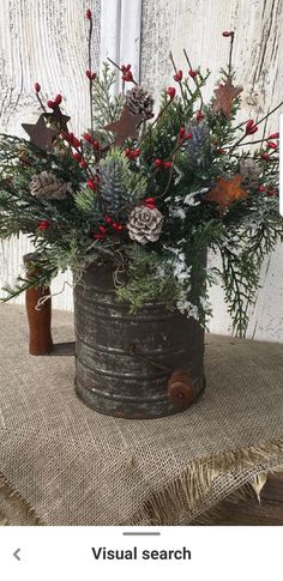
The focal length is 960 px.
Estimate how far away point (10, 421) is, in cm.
107.1
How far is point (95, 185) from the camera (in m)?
0.925
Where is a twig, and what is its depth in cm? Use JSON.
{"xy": [90, 77], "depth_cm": 92.7}
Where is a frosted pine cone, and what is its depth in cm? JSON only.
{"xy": [49, 187], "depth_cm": 94.9}
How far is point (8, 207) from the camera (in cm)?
99.8
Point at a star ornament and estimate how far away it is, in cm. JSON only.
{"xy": [227, 193], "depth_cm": 92.9}
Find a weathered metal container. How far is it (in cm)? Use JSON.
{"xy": [133, 352], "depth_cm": 101.2}
